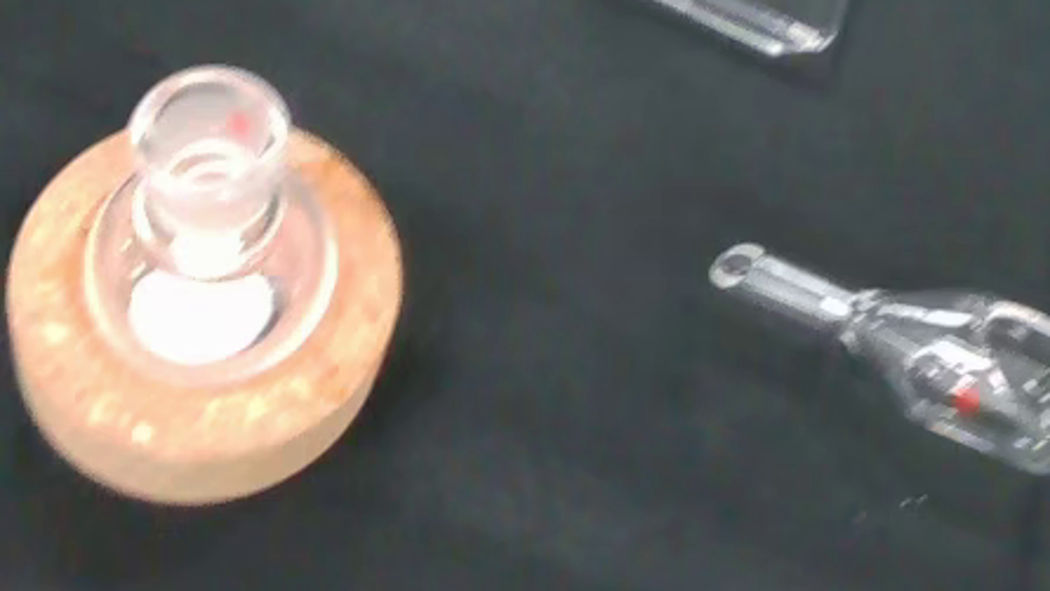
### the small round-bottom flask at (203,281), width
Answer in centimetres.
8.3cm

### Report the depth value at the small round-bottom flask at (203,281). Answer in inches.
11.4in

